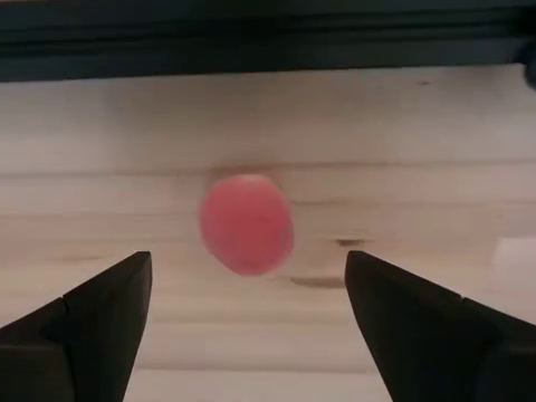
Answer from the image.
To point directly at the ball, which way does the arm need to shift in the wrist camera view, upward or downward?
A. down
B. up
B. up
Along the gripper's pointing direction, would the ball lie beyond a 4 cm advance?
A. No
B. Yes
A. No
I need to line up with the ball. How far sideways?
0.3 cm left
